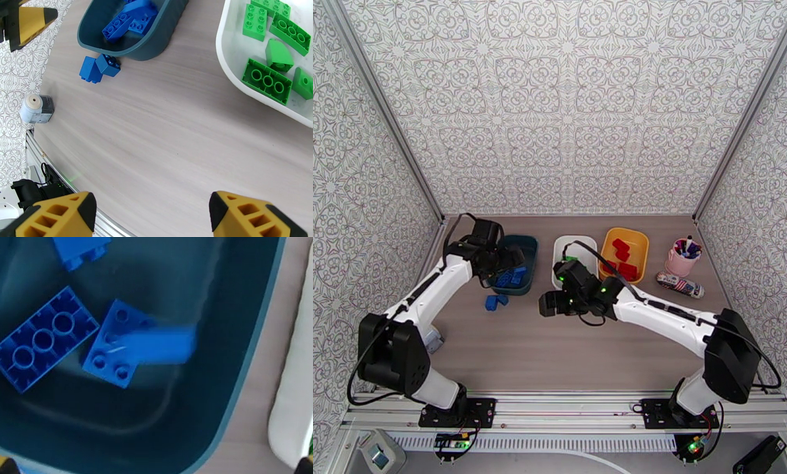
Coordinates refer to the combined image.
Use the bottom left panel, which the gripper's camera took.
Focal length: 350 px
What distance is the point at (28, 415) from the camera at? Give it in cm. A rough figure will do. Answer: 21 cm.
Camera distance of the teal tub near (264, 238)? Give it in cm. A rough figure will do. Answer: 21 cm.
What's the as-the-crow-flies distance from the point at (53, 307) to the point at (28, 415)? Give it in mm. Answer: 72 mm.
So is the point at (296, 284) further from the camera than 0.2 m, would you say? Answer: Yes.
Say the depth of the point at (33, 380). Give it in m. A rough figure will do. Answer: 0.20 m.
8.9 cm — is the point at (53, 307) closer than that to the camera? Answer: No.
